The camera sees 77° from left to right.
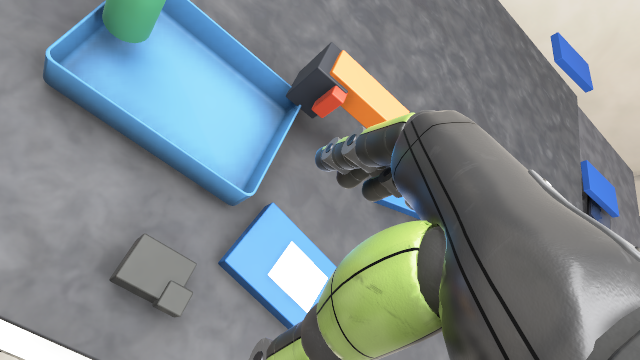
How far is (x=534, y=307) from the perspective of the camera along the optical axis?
70 mm

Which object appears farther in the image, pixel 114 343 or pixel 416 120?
pixel 114 343

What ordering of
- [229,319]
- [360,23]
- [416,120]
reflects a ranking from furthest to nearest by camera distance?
[360,23], [229,319], [416,120]

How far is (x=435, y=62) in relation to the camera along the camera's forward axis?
812 mm

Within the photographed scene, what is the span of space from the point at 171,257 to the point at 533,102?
3.297 feet

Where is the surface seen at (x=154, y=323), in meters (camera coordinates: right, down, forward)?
(-0.151, 0.131, 0.367)

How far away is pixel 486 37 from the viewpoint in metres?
0.997

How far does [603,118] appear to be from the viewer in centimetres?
220.4

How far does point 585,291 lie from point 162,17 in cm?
50.1

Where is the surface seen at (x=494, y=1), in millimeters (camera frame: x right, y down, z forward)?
(478, -488, 1102)

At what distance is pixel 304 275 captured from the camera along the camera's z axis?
451 millimetres

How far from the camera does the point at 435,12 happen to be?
0.878m

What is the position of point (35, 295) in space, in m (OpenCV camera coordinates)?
(-0.228, 0.093, 0.323)

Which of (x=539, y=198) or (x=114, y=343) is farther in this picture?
(x=114, y=343)

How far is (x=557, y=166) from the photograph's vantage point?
1009 millimetres

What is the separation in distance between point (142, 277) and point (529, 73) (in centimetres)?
110.0

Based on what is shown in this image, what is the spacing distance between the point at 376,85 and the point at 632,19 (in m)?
1.952

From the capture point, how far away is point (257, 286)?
0.416 m

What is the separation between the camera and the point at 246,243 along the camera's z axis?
0.424m

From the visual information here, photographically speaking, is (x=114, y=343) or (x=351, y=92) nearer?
(x=114, y=343)

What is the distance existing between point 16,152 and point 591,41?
2.297 m

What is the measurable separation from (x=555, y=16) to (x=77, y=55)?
210.1 centimetres

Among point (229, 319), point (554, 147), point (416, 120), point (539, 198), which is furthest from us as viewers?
point (554, 147)
